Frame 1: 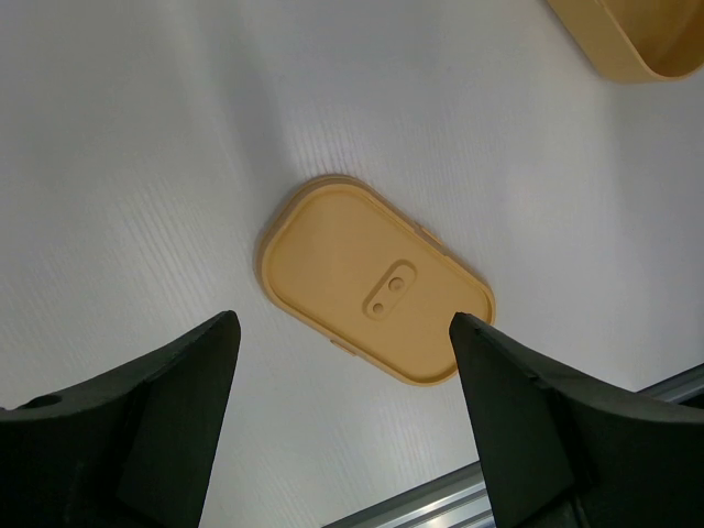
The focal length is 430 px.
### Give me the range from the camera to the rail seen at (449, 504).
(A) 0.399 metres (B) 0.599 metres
A

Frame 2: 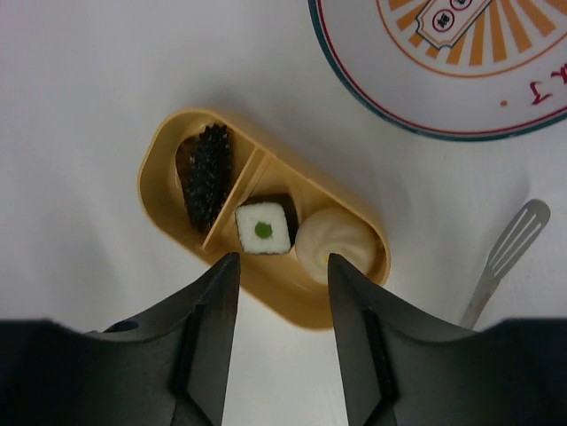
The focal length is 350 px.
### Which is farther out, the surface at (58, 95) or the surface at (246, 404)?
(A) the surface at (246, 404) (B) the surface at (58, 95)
A

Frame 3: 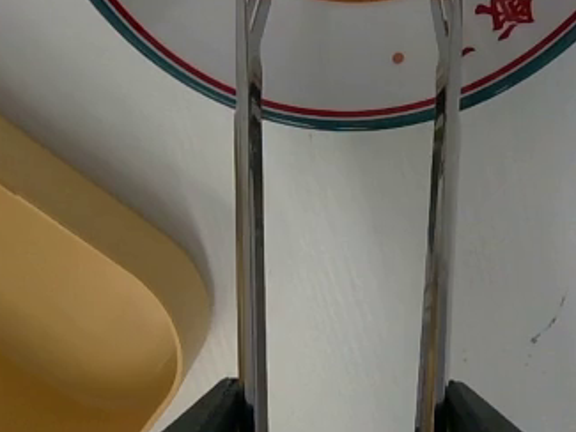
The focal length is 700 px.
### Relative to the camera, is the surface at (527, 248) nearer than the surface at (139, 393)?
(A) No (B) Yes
B

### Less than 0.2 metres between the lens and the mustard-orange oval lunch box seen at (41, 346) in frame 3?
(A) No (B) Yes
A

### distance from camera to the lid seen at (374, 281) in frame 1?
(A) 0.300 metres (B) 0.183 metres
A

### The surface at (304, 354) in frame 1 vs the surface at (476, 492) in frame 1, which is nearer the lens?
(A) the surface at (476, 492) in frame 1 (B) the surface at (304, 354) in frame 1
B

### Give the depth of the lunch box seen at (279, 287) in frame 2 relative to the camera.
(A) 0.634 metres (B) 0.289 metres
B

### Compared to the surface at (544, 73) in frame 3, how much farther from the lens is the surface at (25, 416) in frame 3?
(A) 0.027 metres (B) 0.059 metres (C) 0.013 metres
B

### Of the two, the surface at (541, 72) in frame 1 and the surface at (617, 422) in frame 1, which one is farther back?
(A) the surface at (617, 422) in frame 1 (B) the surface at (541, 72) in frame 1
B

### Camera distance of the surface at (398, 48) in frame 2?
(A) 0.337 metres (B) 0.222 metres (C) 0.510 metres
B

